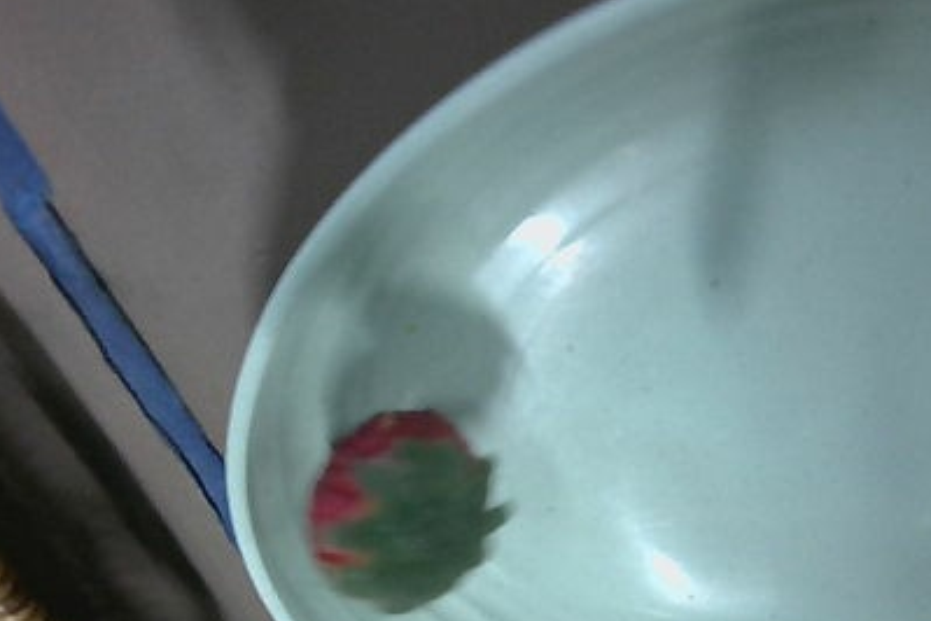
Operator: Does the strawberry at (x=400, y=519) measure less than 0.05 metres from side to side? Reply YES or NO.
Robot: YES
